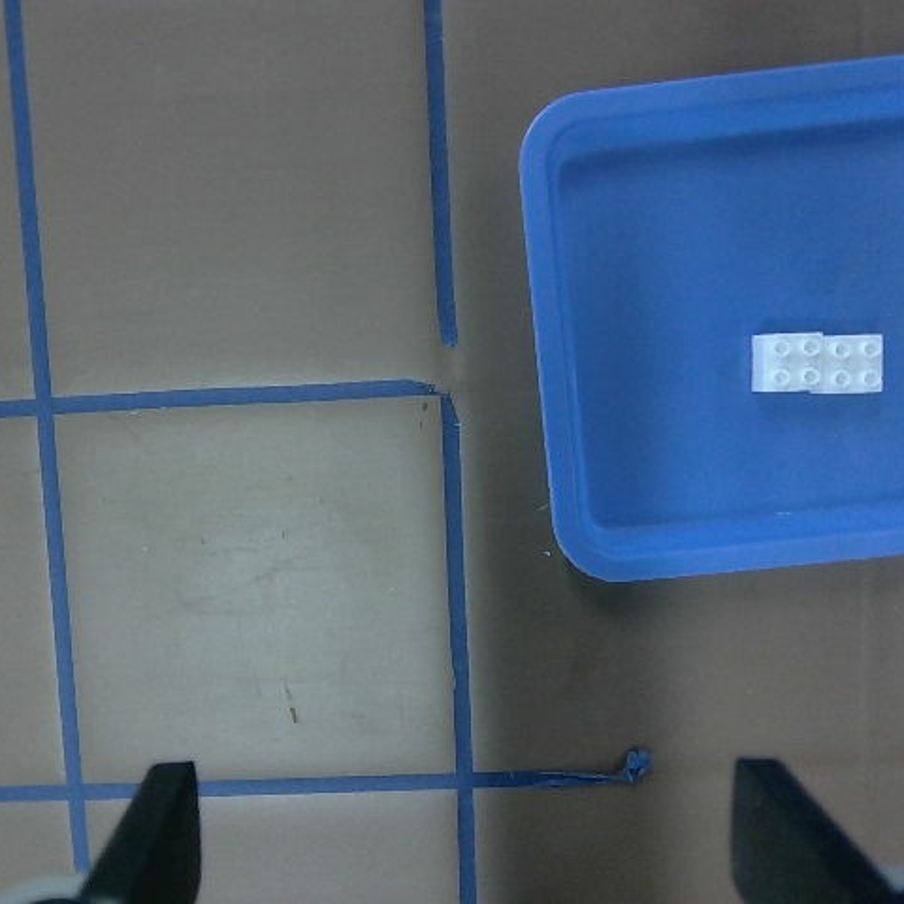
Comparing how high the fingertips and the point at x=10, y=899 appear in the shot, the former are higher.
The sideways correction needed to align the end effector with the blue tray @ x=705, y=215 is 161 millimetres to the right.
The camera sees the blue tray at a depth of 499 millimetres.
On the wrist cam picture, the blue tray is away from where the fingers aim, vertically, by 158 millimetres up.
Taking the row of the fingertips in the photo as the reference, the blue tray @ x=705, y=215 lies above it.
